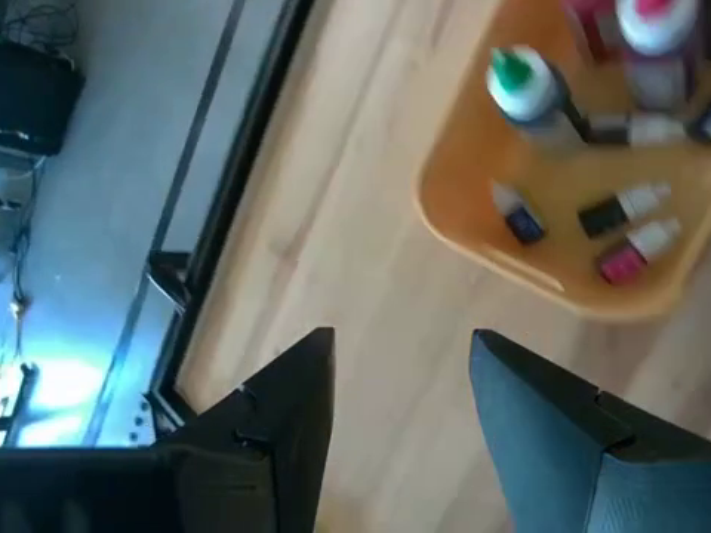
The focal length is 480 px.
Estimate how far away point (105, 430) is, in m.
2.102
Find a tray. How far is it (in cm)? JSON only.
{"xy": [483, 154], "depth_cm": 29.8}
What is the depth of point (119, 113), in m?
2.147
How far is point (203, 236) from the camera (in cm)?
48.1
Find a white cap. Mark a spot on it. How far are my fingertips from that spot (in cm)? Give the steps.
Where the fingertips would meet: at (410, 354), depth ≈ 11.0 cm
White cap: at (651, 239), depth ≈ 26.5 cm
Forward = object depth − fingertip depth = 26.5 − 11.0 = 15.5 cm
Right of the fingertips ≈ 14.9 cm
Down from the fingertips ≈ -3.7 cm
Distance = √(forward² + right² + down²) = √(15.5² + 14.9² + (-3.7)²) = 21.8 cm
